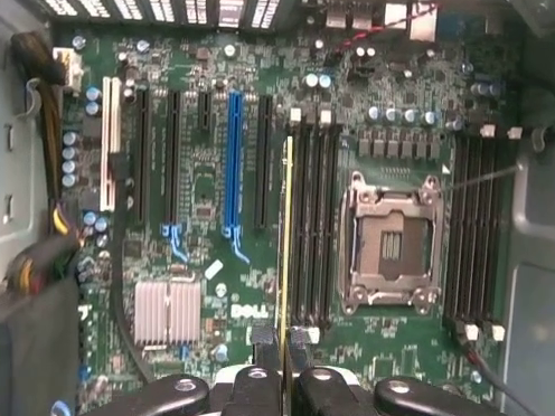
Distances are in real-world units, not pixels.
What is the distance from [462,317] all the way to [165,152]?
24.4 cm

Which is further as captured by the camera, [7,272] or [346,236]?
[346,236]

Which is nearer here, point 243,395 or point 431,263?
point 243,395

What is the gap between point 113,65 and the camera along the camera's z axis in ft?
0.940

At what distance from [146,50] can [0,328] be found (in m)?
0.193

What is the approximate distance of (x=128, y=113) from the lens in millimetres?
290

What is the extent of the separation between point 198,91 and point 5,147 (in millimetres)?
125

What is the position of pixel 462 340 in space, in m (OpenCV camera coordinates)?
(0.130, 0.093, 0.318)

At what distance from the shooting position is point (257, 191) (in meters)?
0.303

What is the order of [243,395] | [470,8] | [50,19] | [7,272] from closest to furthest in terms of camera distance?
[243,395]
[7,272]
[50,19]
[470,8]

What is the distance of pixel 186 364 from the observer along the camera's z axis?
0.309m

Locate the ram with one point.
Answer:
[285, 233]

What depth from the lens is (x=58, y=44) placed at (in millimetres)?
280

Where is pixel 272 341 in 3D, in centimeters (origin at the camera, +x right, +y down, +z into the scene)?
(-0.2, 4.2, 14.0)

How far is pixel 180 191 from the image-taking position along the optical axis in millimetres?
300

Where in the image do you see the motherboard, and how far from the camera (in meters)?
[196,186], 0.301 meters

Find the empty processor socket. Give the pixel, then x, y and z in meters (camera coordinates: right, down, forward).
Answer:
(388, 243), at (0.079, 0.025, 0.321)

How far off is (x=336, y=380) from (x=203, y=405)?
1.30 inches

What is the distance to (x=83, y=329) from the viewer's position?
0.293m

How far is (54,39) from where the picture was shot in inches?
10.97
